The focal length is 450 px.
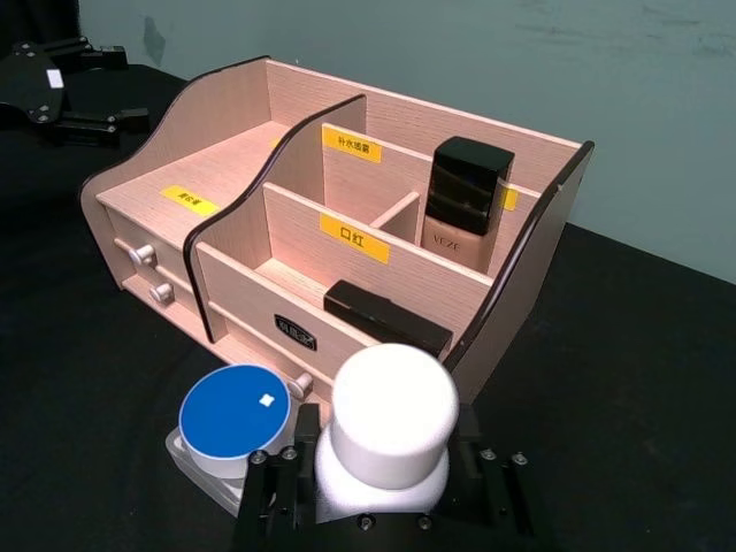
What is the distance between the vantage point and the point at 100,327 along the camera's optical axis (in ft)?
1.08

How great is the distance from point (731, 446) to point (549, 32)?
0.34 m

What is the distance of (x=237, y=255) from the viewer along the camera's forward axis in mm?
296

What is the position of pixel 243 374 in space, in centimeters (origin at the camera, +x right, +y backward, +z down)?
(-6.4, -23.7, 5.1)

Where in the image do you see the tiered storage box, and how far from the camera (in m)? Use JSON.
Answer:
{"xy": [230, 150], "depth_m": 0.371}

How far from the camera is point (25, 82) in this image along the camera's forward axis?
325 mm

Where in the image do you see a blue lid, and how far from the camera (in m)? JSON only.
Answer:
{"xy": [232, 412], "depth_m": 0.220}

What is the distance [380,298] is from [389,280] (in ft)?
0.05

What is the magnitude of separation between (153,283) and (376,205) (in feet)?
0.60

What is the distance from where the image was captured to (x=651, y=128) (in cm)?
37.5

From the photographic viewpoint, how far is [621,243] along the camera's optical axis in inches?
16.67

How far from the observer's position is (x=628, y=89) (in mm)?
371

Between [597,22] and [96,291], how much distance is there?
0.46m

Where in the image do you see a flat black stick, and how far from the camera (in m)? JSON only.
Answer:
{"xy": [386, 320], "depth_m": 0.256}

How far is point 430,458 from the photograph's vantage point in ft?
0.38

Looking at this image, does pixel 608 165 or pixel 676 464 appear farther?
pixel 608 165

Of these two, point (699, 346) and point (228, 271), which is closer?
point (228, 271)

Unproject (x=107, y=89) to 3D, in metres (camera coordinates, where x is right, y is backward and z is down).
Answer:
(-0.406, -0.706, -0.295)

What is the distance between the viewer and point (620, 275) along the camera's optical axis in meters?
0.39

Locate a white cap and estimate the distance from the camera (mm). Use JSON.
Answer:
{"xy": [392, 404], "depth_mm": 118}

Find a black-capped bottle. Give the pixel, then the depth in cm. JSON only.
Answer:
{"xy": [465, 201], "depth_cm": 24.1}

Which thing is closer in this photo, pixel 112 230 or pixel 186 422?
pixel 186 422
